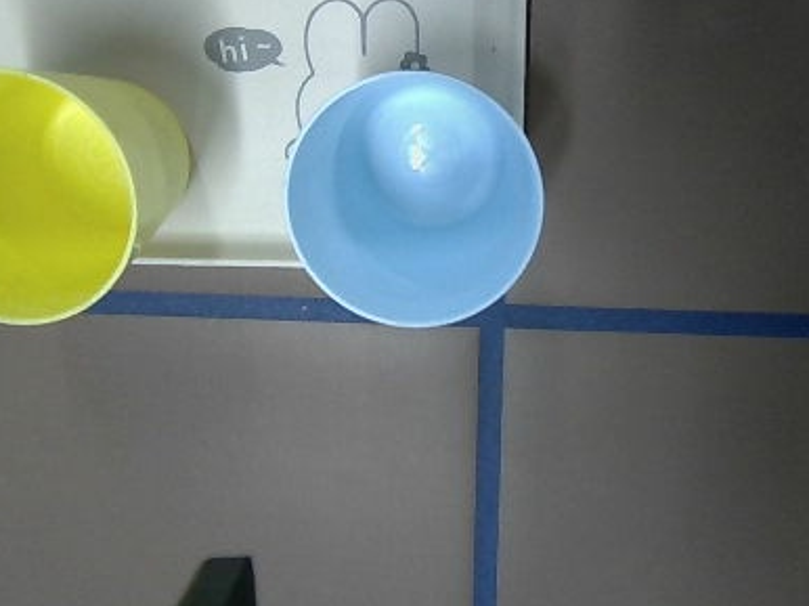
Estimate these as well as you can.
The lateral and vertical move bringing the gripper in line with the pale blue cup located at (411,196) is four centimetres left and four centimetres up.
In the pointing direction, the distance still to close between the jaws and the pale blue cup located at (411,196) is twenty-two centimetres.
